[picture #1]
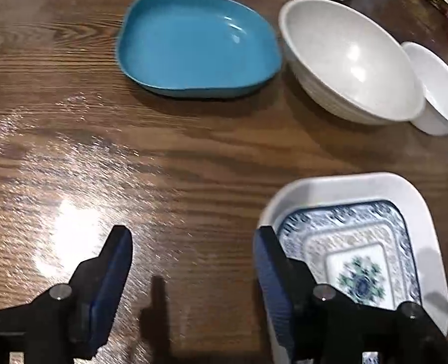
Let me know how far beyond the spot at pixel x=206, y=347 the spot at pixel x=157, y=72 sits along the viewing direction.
70 millimetres
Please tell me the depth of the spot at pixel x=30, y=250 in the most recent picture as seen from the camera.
157 millimetres
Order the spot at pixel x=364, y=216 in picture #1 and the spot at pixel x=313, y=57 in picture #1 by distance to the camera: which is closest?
the spot at pixel x=364, y=216 in picture #1
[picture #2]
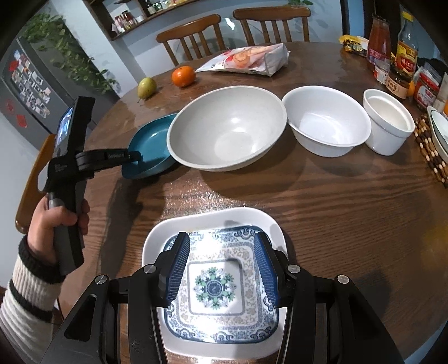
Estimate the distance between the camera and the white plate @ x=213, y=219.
175 millimetres
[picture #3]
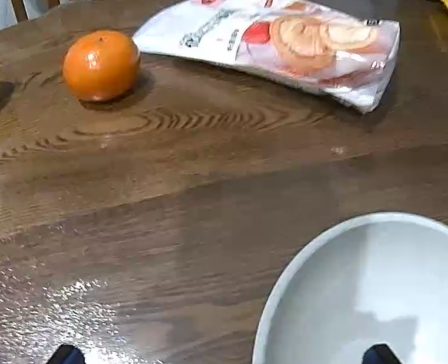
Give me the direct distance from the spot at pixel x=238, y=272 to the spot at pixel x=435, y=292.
111 millimetres
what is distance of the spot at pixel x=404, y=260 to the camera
163 millimetres
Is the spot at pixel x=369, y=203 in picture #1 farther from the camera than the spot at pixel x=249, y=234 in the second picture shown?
yes
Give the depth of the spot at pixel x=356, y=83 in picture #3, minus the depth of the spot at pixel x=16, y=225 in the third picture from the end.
94 millimetres
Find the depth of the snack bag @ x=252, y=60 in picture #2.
274 millimetres
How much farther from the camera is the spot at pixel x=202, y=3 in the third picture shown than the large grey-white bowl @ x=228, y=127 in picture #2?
122 millimetres
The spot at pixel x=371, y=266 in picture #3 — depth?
163 millimetres
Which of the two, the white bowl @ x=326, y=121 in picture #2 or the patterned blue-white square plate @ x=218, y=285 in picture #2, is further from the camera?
the white bowl
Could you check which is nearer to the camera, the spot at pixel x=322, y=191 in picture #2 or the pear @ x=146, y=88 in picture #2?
the spot at pixel x=322, y=191 in picture #2
